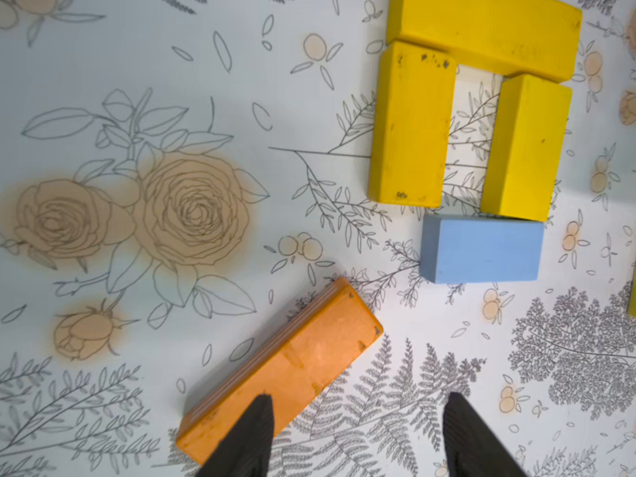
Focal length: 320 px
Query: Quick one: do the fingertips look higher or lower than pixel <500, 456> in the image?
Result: In the image, the fingertips appear higher than pixel <500, 456>.
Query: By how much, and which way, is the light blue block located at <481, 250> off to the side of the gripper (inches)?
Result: The lateral move that lines the hand up with the light blue block located at <481, 250> is 2.4 in right.
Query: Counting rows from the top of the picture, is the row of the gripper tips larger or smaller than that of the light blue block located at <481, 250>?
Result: The row number is larger for the gripper tips.
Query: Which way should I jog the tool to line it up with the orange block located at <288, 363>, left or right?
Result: For alignment with the orange block located at <288, 363>, the direction of travel is left.
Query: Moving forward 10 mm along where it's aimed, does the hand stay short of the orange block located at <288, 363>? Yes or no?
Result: yes
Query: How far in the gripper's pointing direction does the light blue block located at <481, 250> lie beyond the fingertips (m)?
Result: To be level with the light blue block located at <481, 250>, the gripper must still advance 0.066 m.
